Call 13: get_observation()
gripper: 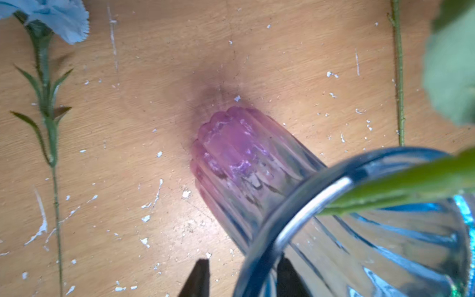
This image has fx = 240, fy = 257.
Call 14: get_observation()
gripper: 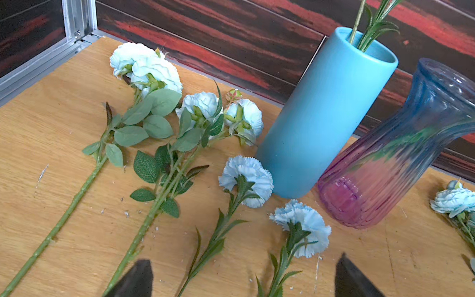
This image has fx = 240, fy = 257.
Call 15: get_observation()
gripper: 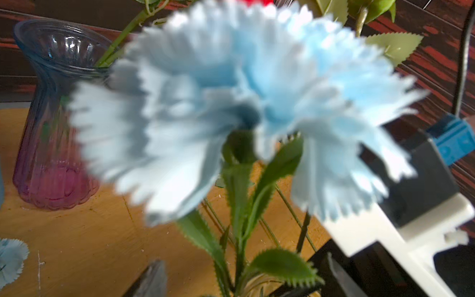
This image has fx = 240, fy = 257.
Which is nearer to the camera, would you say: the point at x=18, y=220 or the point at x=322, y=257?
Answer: point at x=322, y=257
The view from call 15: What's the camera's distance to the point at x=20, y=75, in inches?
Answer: 16.1
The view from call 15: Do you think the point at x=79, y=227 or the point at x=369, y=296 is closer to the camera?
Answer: point at x=369, y=296
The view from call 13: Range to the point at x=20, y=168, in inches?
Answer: 9.1
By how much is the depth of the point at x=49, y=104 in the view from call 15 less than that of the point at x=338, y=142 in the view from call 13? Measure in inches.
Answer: 2.4
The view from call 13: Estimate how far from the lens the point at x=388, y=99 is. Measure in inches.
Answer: 12.7
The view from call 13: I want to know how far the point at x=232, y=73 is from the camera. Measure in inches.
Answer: 10.3
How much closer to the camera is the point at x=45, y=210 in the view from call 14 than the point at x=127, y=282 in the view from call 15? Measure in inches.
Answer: 2.8
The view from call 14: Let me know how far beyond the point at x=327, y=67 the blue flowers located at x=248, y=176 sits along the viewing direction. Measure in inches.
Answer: 2.5
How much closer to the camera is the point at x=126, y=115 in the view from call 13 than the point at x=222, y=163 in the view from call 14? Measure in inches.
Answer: 4.6
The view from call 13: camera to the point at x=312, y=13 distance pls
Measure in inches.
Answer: 10.6
